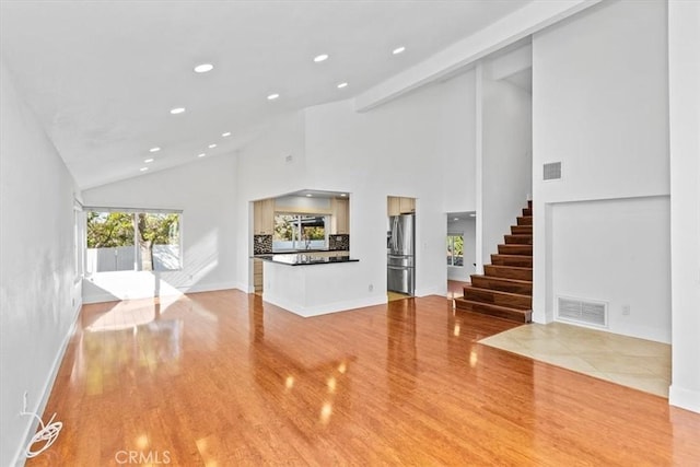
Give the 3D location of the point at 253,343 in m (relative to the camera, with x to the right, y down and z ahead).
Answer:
(-1.23, 1.41, 4.53)

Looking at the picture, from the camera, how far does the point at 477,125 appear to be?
22.9 feet

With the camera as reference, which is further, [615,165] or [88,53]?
[615,165]

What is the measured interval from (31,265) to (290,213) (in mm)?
5961

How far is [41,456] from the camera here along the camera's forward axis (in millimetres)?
2305

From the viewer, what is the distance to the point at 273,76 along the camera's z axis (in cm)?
346

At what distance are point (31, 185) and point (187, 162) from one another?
5.48m

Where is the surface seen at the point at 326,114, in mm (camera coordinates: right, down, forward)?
(-409, -2074, 6191)

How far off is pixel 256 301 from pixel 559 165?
5836 millimetres

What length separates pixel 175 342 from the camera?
4.58 m

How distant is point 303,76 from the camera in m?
3.80

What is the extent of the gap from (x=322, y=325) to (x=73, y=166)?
160 inches

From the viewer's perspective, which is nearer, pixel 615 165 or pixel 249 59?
pixel 249 59

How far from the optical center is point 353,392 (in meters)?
3.16

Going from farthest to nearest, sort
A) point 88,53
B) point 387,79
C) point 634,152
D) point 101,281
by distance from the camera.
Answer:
point 101,281 > point 387,79 > point 634,152 > point 88,53

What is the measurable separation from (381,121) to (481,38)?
2.83m

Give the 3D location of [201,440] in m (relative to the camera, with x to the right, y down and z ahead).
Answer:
(-1.02, 1.42, 2.45)

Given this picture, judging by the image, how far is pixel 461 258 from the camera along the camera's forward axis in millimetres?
10211

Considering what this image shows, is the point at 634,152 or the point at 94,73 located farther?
the point at 634,152

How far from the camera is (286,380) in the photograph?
3.42 m

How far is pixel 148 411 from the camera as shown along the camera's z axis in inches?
111

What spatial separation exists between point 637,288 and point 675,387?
7.32 ft

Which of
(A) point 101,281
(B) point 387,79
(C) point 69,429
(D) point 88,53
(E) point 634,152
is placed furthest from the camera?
(A) point 101,281
